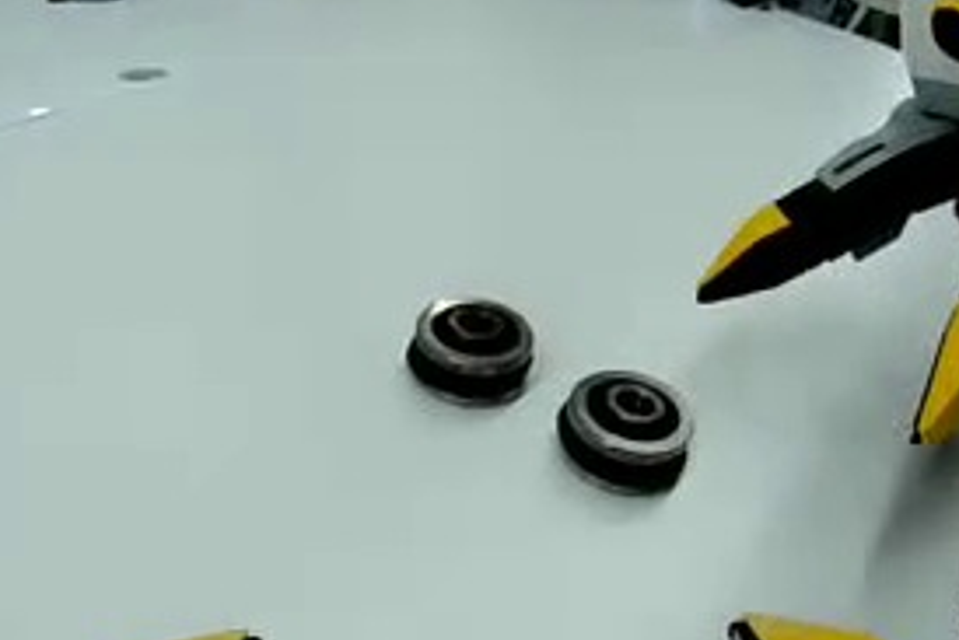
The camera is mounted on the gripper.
### the small metal wheel @ (624, 424) how wide
Answer in m. Digits only.
0.041

### Guess how far the small metal wheel @ (624, 424) is from the lens. Answer in m. Digits only.
0.223

